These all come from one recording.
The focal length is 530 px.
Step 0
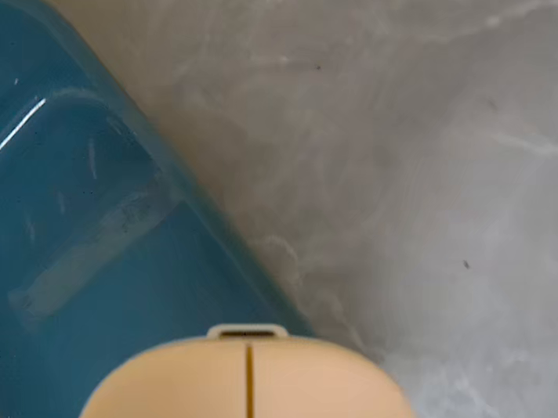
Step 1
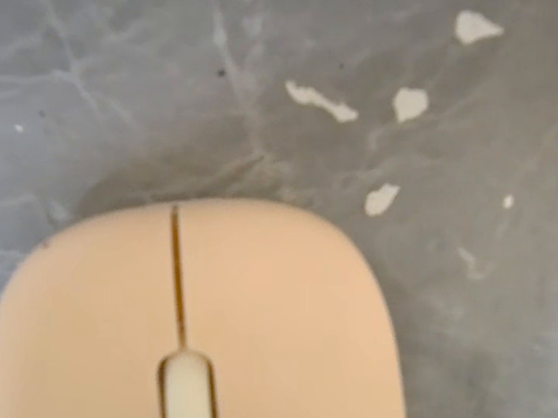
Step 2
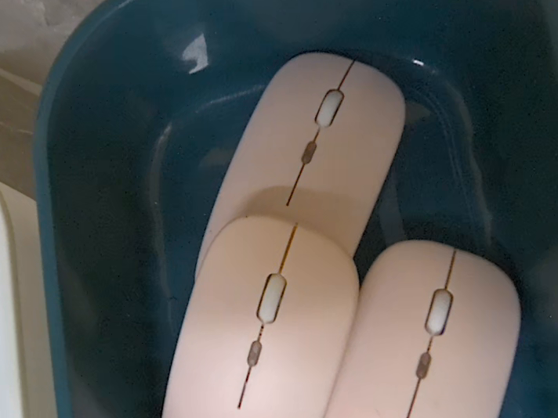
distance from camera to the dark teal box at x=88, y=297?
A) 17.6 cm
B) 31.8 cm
A
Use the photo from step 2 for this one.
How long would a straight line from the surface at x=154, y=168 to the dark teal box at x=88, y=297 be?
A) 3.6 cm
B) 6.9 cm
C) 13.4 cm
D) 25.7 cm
B
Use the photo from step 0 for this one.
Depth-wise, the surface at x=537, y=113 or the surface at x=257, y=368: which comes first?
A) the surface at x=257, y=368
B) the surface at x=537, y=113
A
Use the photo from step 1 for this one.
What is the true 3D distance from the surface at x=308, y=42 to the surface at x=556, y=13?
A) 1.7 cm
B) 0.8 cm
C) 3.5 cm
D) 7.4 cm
C
